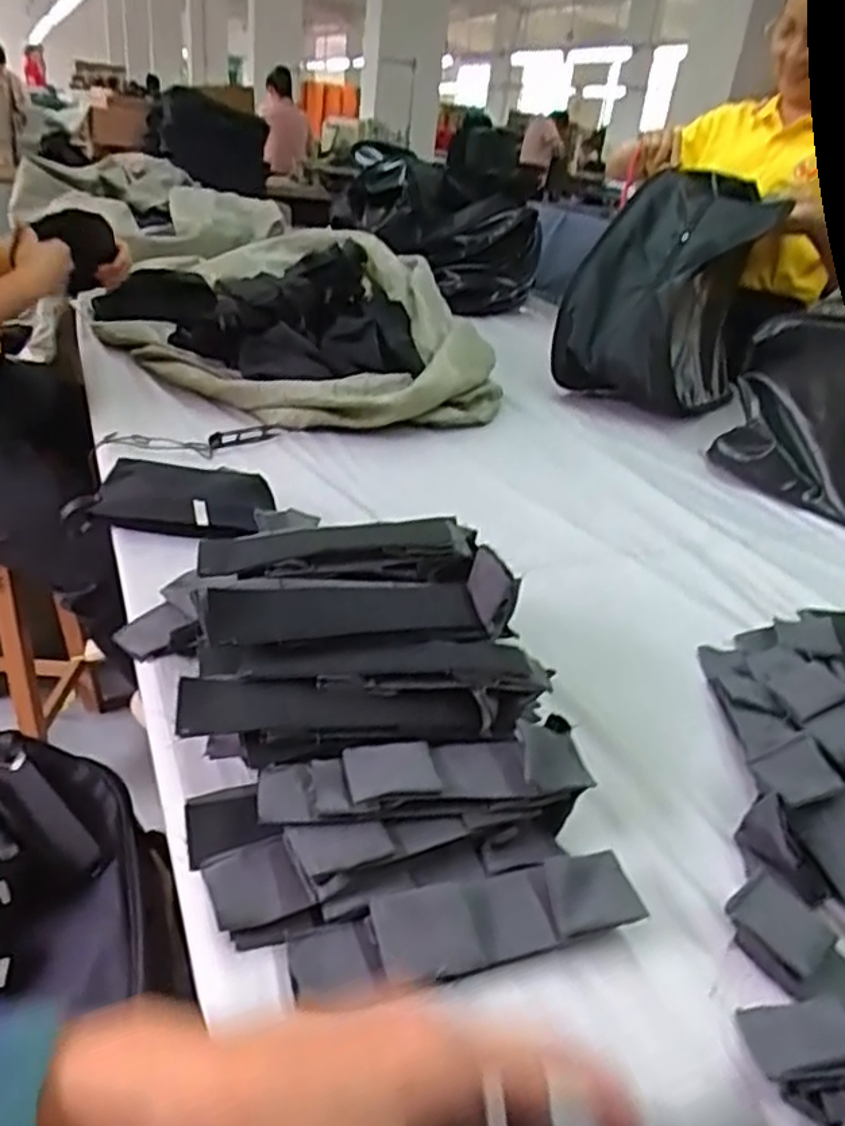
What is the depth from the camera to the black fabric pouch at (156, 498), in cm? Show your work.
Edges: (85, 497), (271, 510)
Real size across the line of sight ≈ 19.0 cm
Apparent size = √((271 - 85)² + (510 - 497)²) = 186 px
Focal length ≈ 790 px
Depth = focal length · real size / apparent size = 790 · 19.0 / 186 = 80.7 cm
